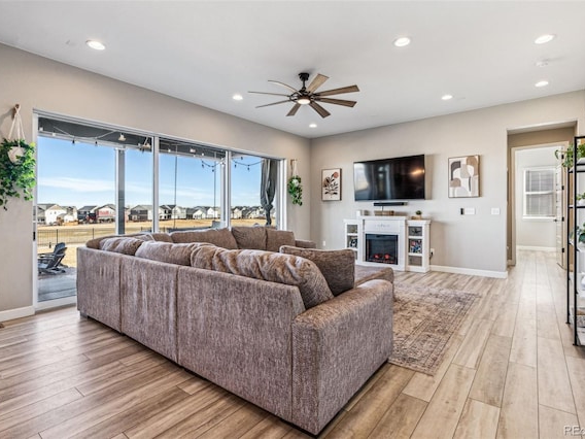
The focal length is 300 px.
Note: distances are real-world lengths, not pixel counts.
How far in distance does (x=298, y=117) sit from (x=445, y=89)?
255cm

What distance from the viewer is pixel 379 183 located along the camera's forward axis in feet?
20.6

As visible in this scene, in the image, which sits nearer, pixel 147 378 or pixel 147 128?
pixel 147 378

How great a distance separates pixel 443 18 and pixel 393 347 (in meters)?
2.96

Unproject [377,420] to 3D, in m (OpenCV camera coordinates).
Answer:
(0.47, 1.11, 1.66)

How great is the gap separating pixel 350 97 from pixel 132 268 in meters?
3.88

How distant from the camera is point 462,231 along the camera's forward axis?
5.40 metres

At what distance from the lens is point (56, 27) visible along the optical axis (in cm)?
299

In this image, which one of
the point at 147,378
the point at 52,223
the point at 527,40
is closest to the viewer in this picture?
the point at 147,378

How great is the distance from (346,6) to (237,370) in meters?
2.94

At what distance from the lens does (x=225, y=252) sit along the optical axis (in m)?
2.04

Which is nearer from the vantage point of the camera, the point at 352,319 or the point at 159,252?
the point at 352,319

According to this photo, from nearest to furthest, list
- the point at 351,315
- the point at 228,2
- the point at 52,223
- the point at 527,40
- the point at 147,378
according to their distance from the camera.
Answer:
the point at 351,315
the point at 147,378
the point at 228,2
the point at 527,40
the point at 52,223

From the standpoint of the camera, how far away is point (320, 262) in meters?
1.92

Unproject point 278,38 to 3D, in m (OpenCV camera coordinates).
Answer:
(-0.14, -1.84, 3.10)

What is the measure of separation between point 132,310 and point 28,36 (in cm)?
298

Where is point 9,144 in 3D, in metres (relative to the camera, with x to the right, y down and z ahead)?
(-2.96, -0.78, 3.26)

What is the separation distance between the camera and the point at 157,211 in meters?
4.69

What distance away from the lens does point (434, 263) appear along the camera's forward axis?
5760mm

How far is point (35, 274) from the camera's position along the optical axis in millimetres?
3592

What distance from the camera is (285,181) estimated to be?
688cm

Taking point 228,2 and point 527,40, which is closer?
point 228,2

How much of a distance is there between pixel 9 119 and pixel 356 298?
406 centimetres
